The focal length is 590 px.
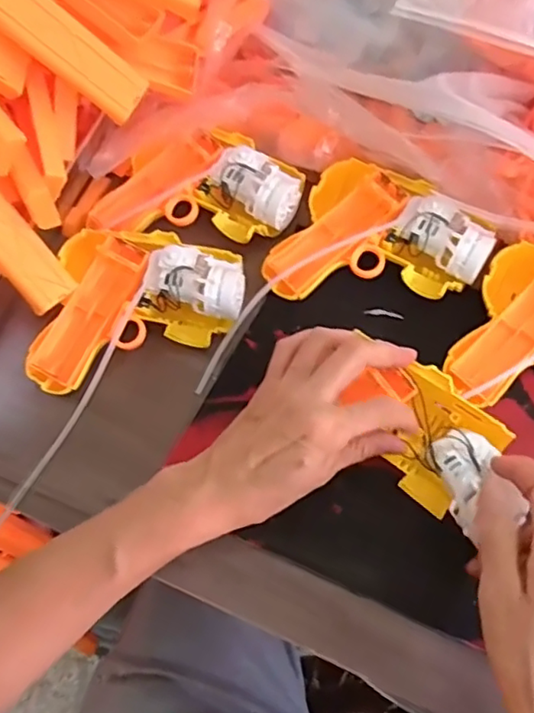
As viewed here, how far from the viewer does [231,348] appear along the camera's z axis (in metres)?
0.421

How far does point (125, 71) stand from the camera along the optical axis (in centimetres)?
38.6

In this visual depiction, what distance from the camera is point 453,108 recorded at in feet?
1.235

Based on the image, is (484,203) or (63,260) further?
(63,260)

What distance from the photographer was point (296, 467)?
12.53 inches

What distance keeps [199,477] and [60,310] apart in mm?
172

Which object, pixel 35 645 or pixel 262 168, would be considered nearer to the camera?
pixel 35 645

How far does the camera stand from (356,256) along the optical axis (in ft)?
1.371

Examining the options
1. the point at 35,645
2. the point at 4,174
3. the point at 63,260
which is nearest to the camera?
the point at 35,645

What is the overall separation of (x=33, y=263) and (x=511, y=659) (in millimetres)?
362

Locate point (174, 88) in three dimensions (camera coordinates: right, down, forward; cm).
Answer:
(-6.4, -18.7, 42.5)

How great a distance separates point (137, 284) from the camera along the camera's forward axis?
0.419 m

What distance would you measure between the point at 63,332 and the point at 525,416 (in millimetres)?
326

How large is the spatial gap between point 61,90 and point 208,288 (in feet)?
0.553

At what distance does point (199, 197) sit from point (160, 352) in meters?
0.125

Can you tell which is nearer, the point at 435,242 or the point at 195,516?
the point at 195,516

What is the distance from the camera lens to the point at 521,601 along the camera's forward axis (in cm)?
27.2

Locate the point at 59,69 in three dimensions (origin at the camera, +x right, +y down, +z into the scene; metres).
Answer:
(-0.127, -0.176, 0.377)

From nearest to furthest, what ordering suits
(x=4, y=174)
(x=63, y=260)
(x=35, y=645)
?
(x=35, y=645) → (x=4, y=174) → (x=63, y=260)

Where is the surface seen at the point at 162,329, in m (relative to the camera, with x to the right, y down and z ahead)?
(-0.073, -0.018, 0.416)

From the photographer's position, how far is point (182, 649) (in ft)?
1.612

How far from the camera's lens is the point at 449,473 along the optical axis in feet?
1.128

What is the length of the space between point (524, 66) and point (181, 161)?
25.0cm
